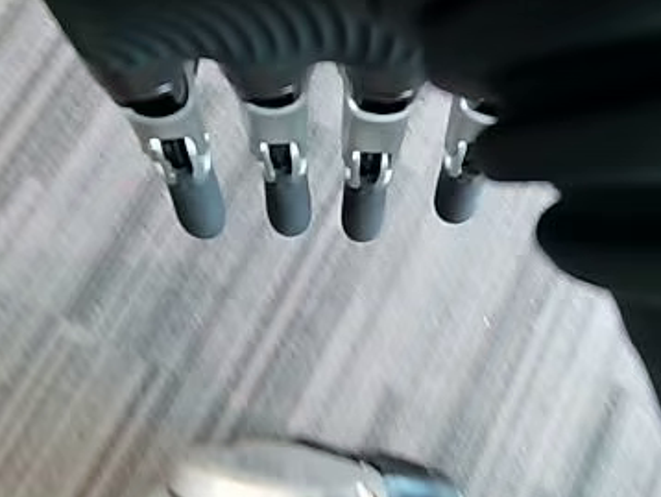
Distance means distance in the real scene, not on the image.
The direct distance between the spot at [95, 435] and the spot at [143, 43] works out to 489 mm.
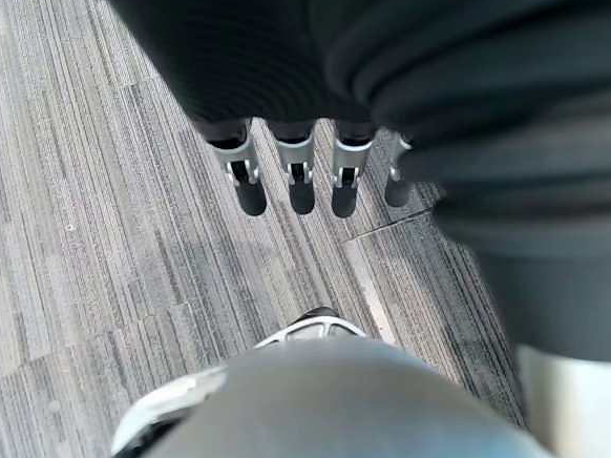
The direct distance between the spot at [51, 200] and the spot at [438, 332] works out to 663 mm.
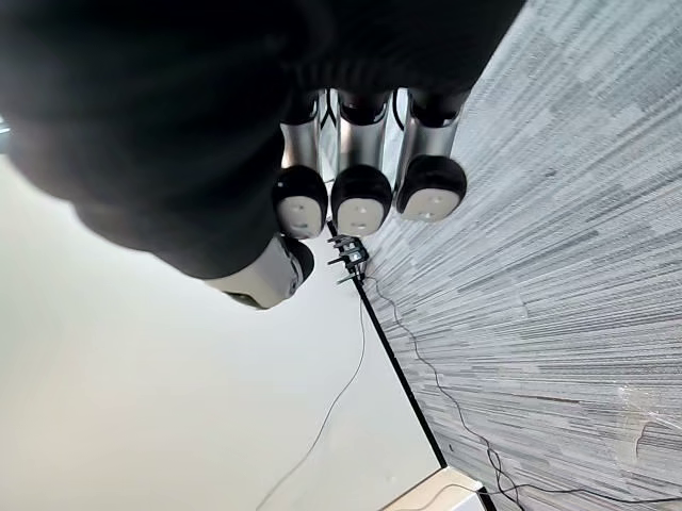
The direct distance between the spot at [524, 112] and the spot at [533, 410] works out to 913 mm.
